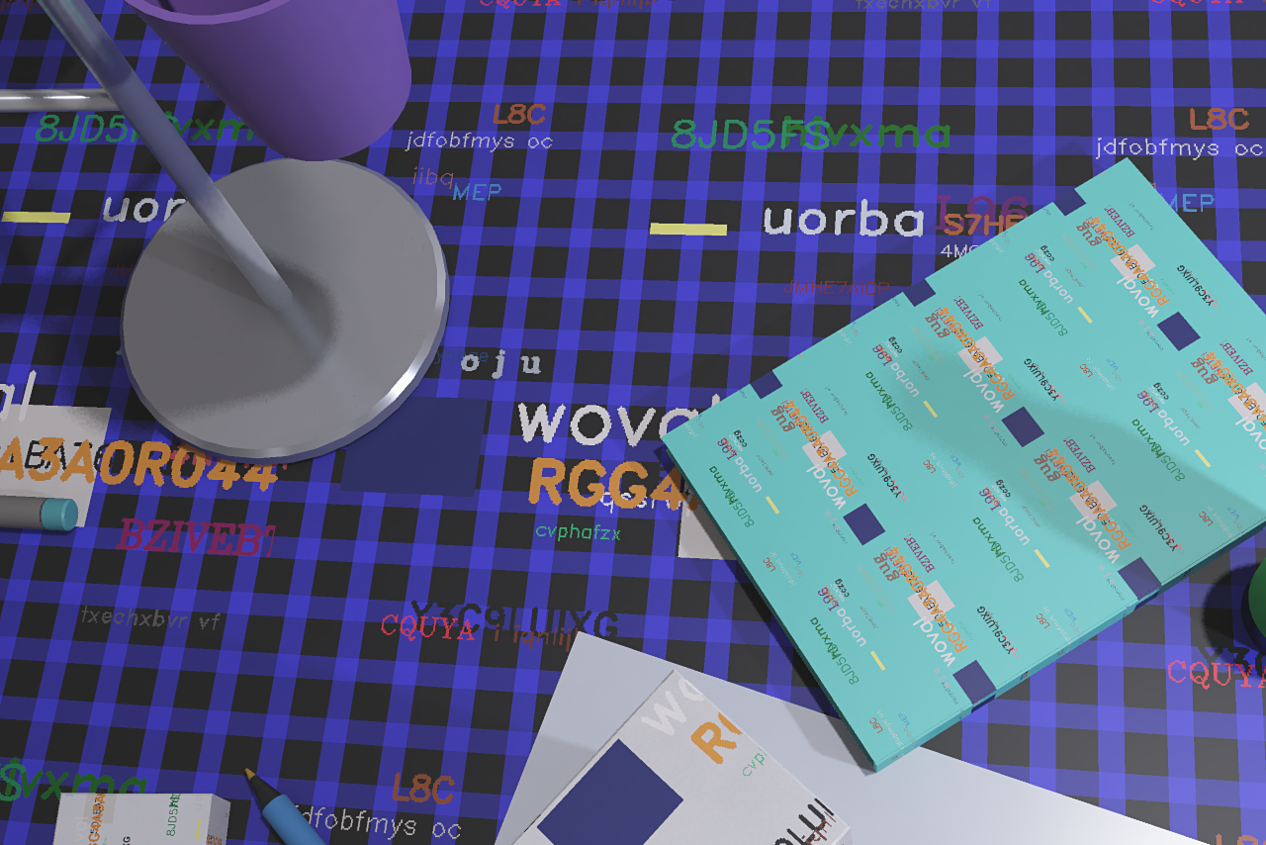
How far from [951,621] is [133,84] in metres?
0.37

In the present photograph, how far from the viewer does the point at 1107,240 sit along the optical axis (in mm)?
704

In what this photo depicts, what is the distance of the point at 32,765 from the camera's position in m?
0.70

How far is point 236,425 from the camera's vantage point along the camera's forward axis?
72.9cm

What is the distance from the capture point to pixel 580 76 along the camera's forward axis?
79.3 centimetres

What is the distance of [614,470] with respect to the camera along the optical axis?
71.1 centimetres

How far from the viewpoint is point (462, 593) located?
699 mm

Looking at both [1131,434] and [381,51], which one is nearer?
[381,51]

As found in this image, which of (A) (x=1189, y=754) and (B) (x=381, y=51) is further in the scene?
(A) (x=1189, y=754)

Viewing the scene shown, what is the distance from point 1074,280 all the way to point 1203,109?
0.11m

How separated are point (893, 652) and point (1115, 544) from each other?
9.8 centimetres

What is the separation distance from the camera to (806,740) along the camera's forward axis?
0.66 meters

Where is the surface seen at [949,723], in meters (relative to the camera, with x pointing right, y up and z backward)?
(0.124, -0.118, -0.644)

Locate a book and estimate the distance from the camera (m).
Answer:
(995, 460), 0.672 m

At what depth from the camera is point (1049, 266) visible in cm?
70.3

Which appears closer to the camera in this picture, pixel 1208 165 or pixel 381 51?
pixel 381 51

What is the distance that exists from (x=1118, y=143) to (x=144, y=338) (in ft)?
1.48

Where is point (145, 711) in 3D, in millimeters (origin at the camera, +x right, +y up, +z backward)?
(-207, -123, -698)
